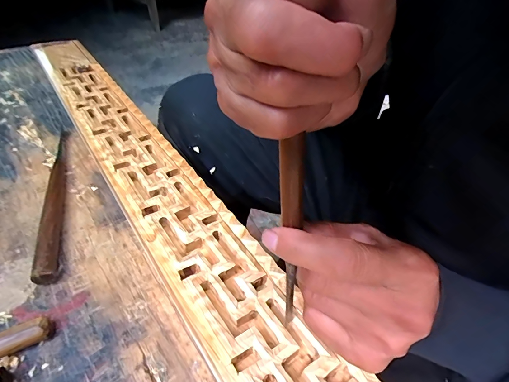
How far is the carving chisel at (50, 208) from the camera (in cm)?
35.0
